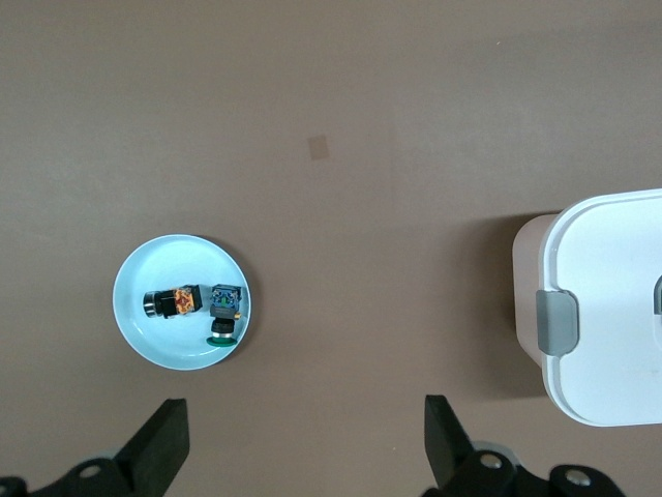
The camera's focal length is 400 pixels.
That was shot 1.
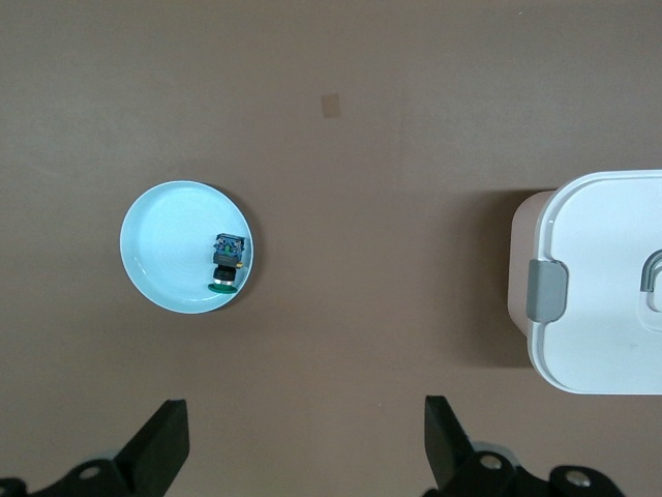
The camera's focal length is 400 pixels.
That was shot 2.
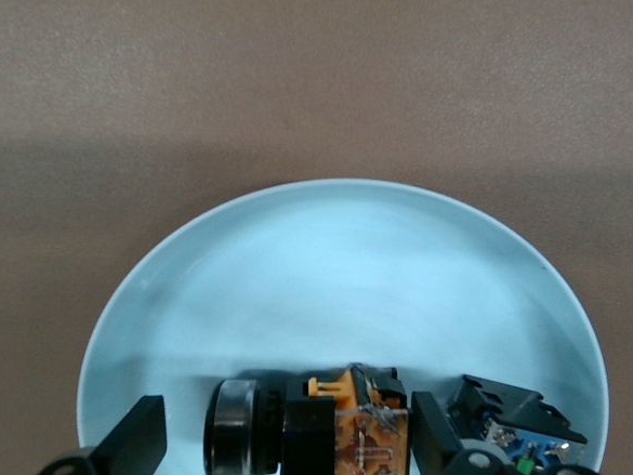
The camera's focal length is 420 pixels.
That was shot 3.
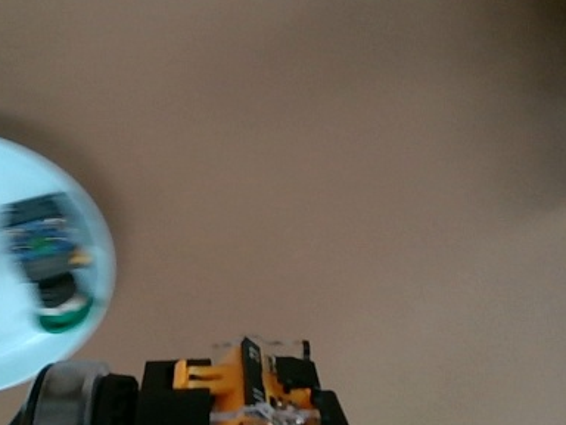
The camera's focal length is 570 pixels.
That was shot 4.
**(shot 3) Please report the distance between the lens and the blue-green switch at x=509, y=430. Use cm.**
13.4 cm

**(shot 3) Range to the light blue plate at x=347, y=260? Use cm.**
14.6 cm

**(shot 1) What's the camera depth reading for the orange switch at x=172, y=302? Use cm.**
51.9 cm

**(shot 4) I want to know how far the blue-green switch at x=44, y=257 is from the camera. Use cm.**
30.9 cm

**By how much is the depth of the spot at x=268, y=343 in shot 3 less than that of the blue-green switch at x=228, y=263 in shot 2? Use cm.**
38.3 cm

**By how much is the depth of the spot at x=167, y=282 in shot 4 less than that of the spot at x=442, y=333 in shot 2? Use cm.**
19.6 cm

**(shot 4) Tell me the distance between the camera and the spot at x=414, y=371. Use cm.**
51.8 cm

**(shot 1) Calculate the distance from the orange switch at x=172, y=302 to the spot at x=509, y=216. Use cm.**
45.6 cm

